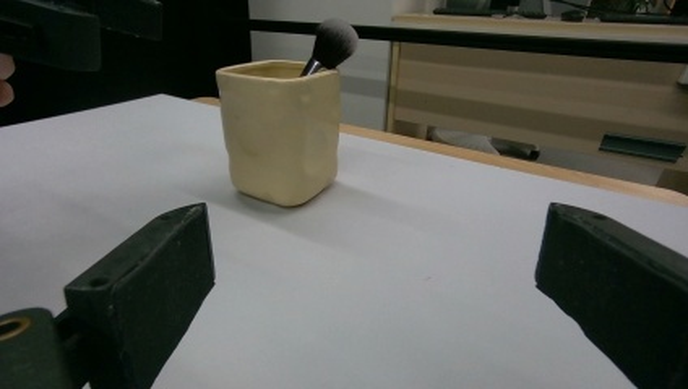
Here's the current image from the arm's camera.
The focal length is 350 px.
(1) What does the cup measure lengthwise? Answer in a sentence.
Solution: My estimate is 138 millimeters.
(2) How broad is the cup? Tell me briefly.
Solution: Approximately 97 millimeters.
